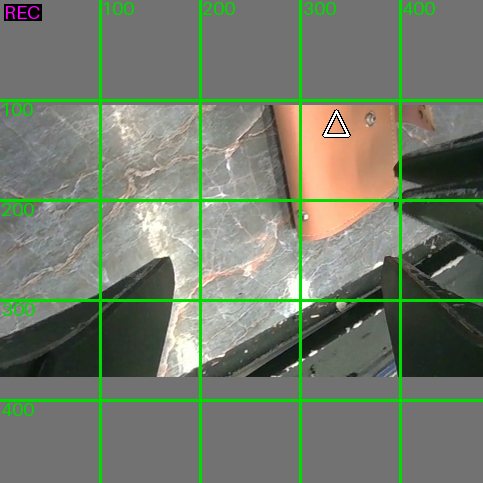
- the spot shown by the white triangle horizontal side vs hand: right
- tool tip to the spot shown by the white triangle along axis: 9.5 centimeters
